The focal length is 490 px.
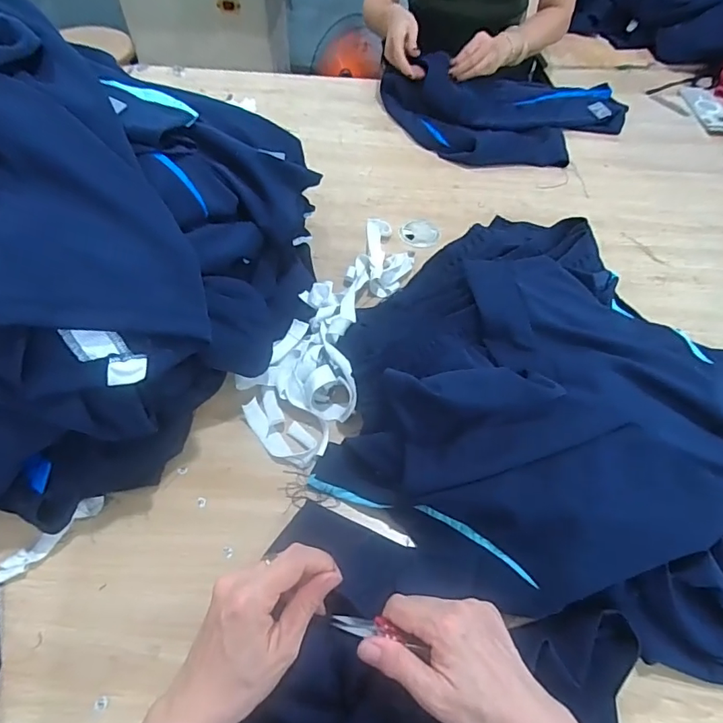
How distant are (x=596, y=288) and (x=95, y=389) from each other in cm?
53.7

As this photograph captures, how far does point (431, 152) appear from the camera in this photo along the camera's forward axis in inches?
35.31

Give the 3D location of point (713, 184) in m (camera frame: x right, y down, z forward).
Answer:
(0.617, -0.309, 0.854)

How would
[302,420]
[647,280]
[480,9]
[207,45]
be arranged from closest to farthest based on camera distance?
[302,420], [647,280], [480,9], [207,45]

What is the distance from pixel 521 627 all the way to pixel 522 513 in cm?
10.3

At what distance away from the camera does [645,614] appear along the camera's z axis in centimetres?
44.6

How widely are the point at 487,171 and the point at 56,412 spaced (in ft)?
2.532

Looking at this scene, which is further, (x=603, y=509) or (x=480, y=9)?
(x=480, y=9)

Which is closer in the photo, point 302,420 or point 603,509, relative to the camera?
point 603,509

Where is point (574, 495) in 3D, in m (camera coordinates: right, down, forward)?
(0.196, 0.123, 0.449)

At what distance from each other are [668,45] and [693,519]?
124.7cm

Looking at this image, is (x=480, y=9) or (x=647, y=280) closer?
(x=647, y=280)

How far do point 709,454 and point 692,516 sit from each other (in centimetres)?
6.1

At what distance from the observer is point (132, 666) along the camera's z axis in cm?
43.6

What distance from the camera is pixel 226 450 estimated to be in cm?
56.0

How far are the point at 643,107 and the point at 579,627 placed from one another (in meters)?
1.020

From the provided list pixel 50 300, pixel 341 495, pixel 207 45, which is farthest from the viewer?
pixel 207 45

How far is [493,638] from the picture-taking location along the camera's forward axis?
0.338m

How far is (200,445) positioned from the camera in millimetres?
559

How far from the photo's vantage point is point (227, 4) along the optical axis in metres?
1.712

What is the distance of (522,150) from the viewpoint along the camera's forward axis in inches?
34.95

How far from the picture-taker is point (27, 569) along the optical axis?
1.553ft

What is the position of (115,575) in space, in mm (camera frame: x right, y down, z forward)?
(-242, 210, 480)
